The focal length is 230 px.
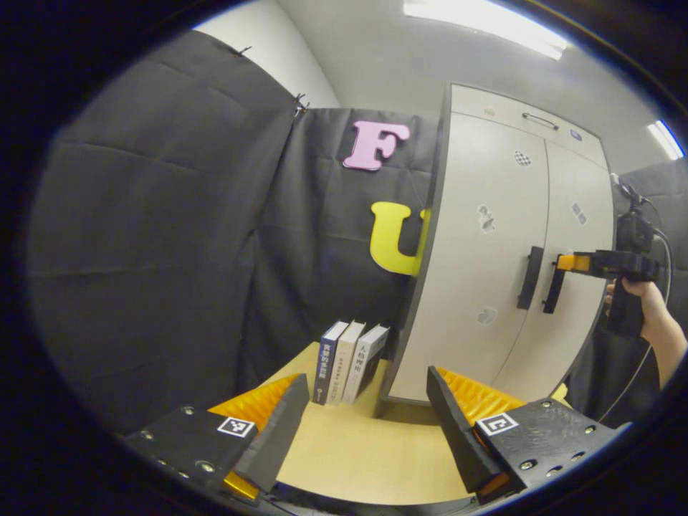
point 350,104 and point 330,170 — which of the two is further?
point 350,104

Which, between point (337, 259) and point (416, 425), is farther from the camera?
point (337, 259)

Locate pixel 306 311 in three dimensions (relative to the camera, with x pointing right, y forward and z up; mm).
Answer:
(-181, 1046, -285)

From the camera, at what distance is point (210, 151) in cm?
64.9

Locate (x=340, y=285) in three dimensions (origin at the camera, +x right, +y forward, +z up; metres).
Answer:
(-0.015, 1.010, -0.139)

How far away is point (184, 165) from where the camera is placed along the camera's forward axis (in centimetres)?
56.5

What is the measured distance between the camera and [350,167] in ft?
3.34

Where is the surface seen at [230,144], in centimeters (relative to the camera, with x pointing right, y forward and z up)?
(-46.3, 72.6, 50.8)

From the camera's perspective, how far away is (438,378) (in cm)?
11.8

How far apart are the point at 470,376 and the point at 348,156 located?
1.11 metres

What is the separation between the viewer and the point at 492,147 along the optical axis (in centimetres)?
39.1

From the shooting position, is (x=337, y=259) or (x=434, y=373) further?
(x=337, y=259)

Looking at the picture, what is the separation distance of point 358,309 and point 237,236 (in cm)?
63.2

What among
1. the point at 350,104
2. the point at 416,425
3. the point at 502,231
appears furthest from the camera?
the point at 350,104

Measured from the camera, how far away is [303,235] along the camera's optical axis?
100.4 centimetres

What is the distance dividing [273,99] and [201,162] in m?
0.59

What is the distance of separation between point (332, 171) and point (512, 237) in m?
0.86

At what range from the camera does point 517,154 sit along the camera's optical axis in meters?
0.37

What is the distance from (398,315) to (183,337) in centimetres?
87.5

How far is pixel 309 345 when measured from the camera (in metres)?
0.96

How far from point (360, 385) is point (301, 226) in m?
0.76

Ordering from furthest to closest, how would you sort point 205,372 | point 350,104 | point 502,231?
1. point 350,104
2. point 205,372
3. point 502,231

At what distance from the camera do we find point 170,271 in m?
0.60
